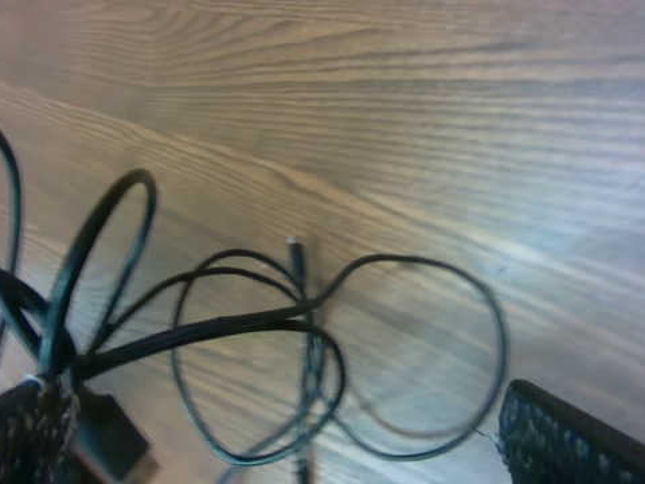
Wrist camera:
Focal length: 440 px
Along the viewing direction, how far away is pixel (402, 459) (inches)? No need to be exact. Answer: About 12 inches from the camera.
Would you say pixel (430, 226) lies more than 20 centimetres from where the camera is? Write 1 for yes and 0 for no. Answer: 1
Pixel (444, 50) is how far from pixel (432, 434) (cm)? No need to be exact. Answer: About 26 centimetres apart.
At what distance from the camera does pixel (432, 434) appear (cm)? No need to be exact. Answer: Estimated at 29 centimetres.
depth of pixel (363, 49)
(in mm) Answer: Around 335 millimetres.
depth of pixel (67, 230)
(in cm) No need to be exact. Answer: It's 50 centimetres away.
